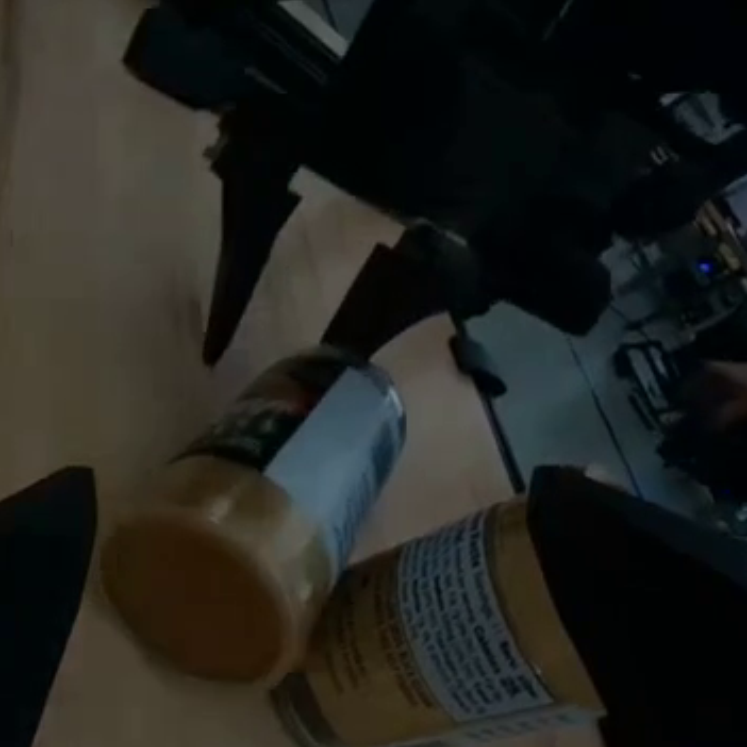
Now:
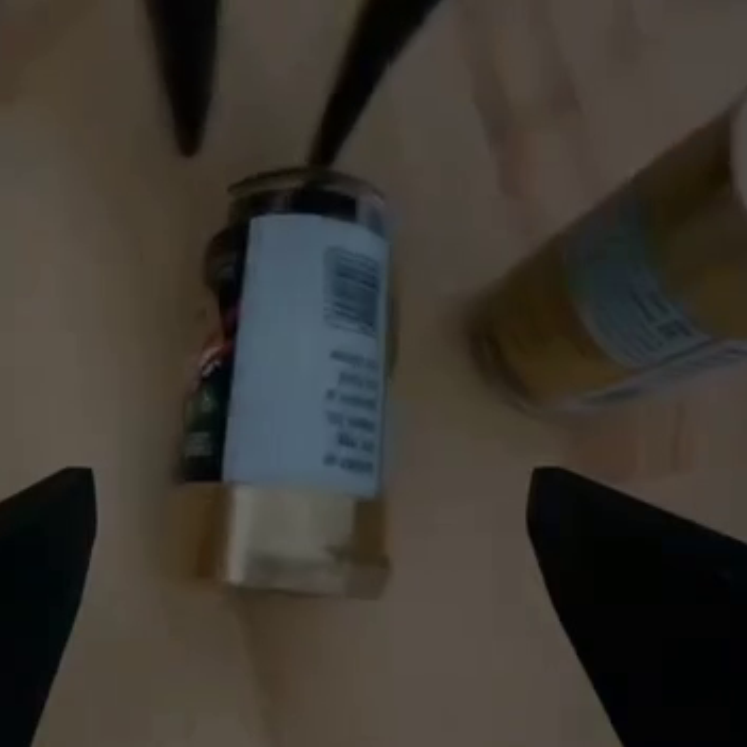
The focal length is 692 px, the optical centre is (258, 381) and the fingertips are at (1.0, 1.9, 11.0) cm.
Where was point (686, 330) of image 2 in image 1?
[531, 690]
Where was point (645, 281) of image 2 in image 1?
[498, 629]
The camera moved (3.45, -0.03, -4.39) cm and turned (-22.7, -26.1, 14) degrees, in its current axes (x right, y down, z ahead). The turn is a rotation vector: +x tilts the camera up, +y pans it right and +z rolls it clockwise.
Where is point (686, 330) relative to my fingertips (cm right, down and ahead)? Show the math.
Match in image 1: (531, 690)
Lens distortion: small
Without the rotation = (531, 690) rotated by (22.7, 26.1, -14) degrees = (1023, 312)
Shift in x = 1023 - 686 = 337 px
Pixels from centre = 1023 - 258 = 765 px
Depth = (focal length * move right - pixels from centre * move ahead) / shift = (692 * 3.45 - 765 * (-4.39)) / 337 = (2387.4 - (-3358.35)) / 337 = 5745.75 / 337 = 17.0 cm
Right of the camera = (x - centre x) * depth / focal length = (686 - 258) * 17.0 / 692 = 10.5 cm
Down from the camera = (y - centre y) * depth / focal length = (330 - 381) * 17.0 / 692 = -1.3 cm
From the fingertips = (right, down, depth) - fingertips = (10.5, -1.3, 17.0) - (1.0, 1.9, 11.0) = (9.5, -3.2, 6.0) cm
Between the fingers? no
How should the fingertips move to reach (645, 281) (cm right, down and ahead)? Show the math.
Match in image 1: (498, 629)
Lens distortion: small
Without the rotation = (498, 629) rotated by (22.7, 26.1, -14) degrees = (966, 247)
Shift in x = 966 - 645 = 321 px
Pixels from centre = 966 - 258 = 708 px
Depth = (focal length * move right - pixels from centre * move ahead) / shift = (692 * 3.45 - 708 * (-4.39)) / 321 = (2387.4 - (-3108.12)) / 321 = 5495.52 / 321 = 17.1 cm
Right of the camera = (x - centre x) * depth / focal length = (645 - 258) * 17.1 / 692 = 9.6 cm
Down from the camera = (y - centre y) * depth / focal length = (281 - 381) * 17.1 / 692 = -2.5 cm
From the fingertips = (right, down, depth) - fingertips = (9.6, -2.5, 17.1) - (1.0, 1.9, 11.0) = (8.6, -4.4, 6.1) cm
Between the fingers? no
